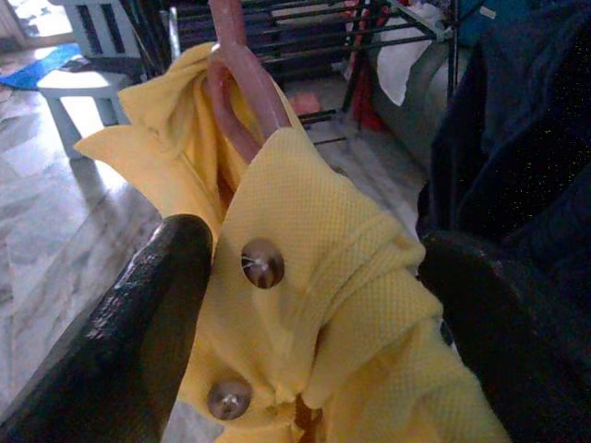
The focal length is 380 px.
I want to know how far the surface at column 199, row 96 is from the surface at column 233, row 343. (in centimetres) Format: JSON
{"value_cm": 8.4}

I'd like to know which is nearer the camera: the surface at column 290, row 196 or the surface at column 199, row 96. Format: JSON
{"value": "surface at column 290, row 196"}

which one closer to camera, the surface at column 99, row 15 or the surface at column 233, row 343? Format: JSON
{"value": "surface at column 233, row 343"}

